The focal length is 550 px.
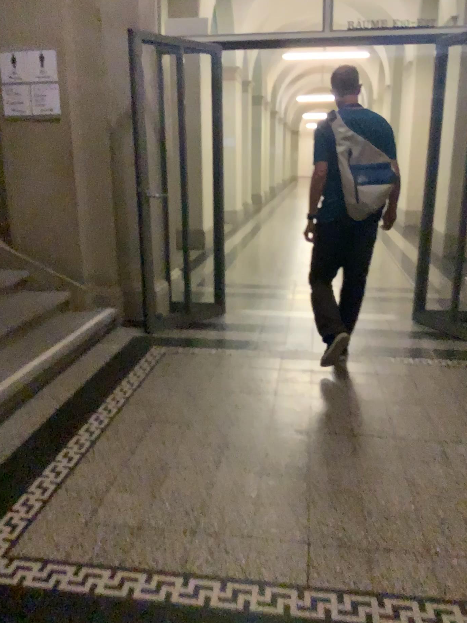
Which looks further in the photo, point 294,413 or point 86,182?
point 86,182

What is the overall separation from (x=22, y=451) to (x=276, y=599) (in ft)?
4.56

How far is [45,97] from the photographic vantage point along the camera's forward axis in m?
3.87

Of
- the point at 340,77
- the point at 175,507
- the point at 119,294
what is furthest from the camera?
the point at 119,294

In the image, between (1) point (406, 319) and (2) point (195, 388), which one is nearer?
(2) point (195, 388)

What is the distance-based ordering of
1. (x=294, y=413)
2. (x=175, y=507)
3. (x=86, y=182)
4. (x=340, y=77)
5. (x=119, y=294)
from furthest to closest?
(x=119, y=294)
(x=86, y=182)
(x=340, y=77)
(x=294, y=413)
(x=175, y=507)

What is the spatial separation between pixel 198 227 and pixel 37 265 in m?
1.35

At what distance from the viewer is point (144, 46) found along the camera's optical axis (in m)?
4.08

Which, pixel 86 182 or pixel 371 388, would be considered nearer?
pixel 371 388

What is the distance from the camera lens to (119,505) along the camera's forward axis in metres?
2.08

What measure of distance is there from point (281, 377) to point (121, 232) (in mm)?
1927

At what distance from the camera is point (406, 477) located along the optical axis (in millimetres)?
2263

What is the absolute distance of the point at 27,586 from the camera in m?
1.69

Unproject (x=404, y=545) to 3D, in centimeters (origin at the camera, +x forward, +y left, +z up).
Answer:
(188, -58, -80)

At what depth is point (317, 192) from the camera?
325 centimetres

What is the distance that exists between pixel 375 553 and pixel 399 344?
2.20 m

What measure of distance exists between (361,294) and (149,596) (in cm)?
246

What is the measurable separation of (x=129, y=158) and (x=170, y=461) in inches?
105

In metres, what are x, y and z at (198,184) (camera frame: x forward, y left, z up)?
(4.58, 0.30, 1.07)

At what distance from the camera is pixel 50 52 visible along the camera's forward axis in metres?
3.81

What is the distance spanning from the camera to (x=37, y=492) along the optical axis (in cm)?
217

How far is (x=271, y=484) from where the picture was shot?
222 centimetres

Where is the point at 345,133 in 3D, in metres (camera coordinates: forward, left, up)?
(3.12, -0.64, 1.02)
